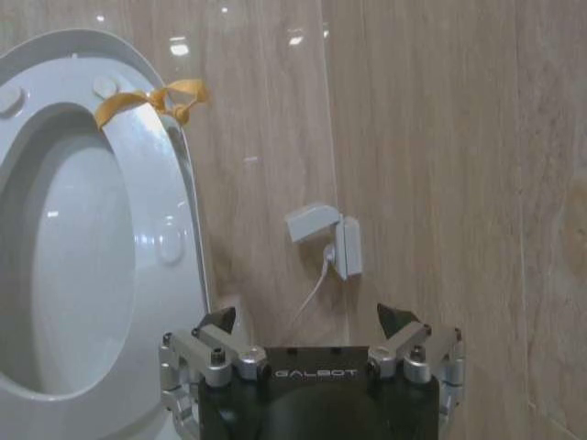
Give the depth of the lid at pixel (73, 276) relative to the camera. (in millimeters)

442 mm.

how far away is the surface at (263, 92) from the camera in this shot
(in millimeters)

741 mm.

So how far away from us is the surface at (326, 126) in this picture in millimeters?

766 mm.

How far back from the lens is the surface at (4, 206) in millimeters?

406 mm.

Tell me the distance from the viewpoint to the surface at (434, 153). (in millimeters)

359 mm.

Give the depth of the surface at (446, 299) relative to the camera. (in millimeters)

361 mm.

